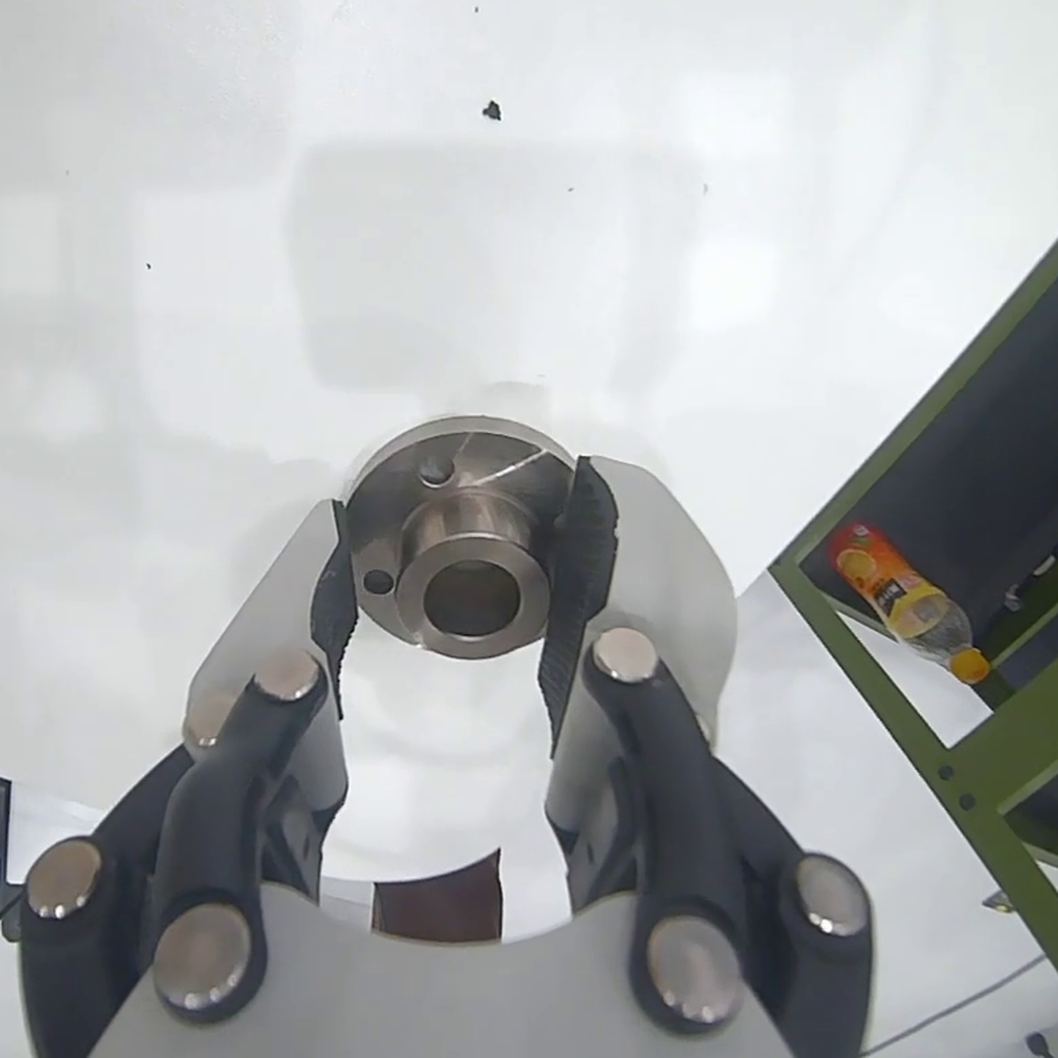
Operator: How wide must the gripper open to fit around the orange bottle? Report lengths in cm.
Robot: 6.5
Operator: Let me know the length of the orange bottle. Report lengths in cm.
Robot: 20.8
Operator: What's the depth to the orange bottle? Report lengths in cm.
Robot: 65.3
